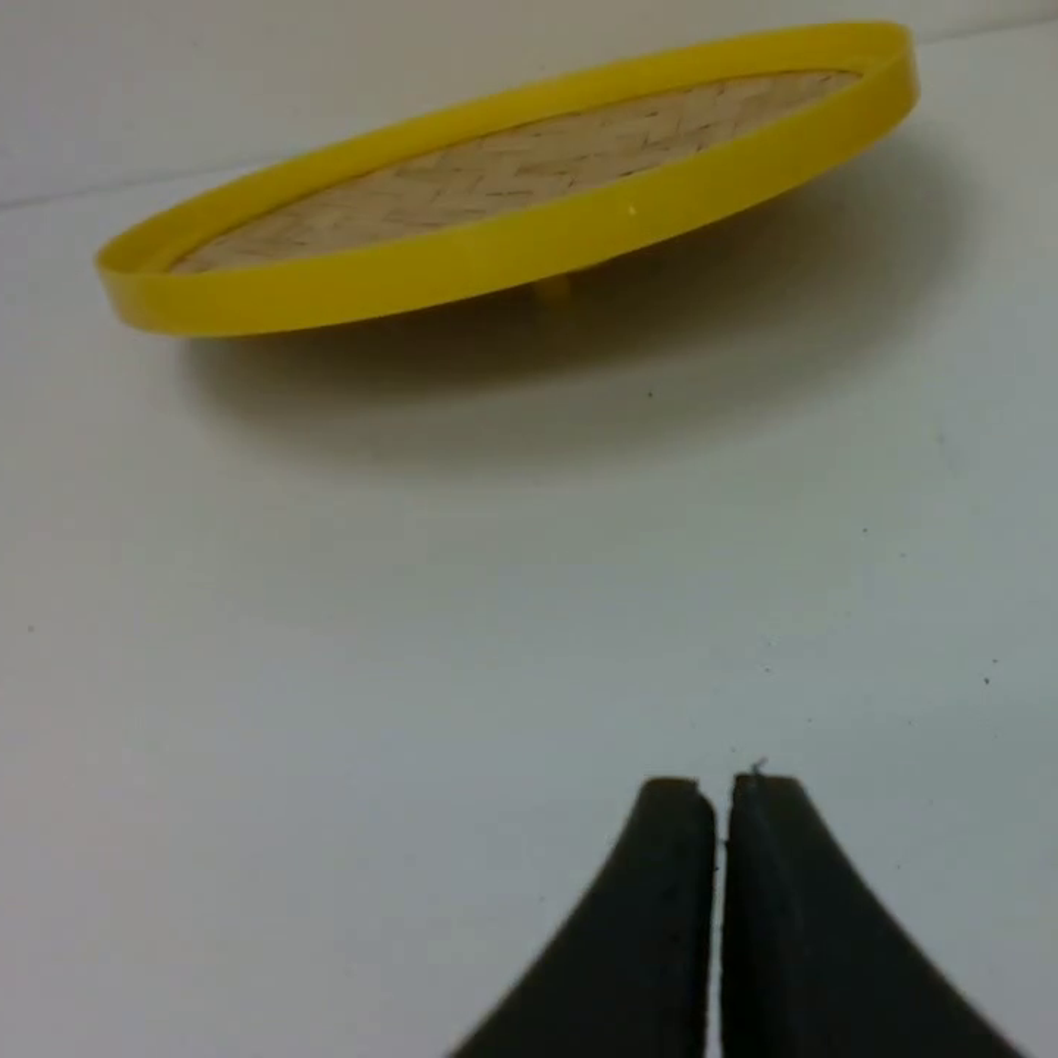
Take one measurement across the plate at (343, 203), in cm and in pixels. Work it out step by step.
Real span ~ 22.3 cm
Opposite edges: (112, 304), (914, 75)
Span in the image = sqrt((914 - 112)**2 + (304 - 75)**2) = 834 px
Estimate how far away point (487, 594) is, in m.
0.339
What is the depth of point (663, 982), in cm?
8.1
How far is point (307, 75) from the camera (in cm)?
52.2
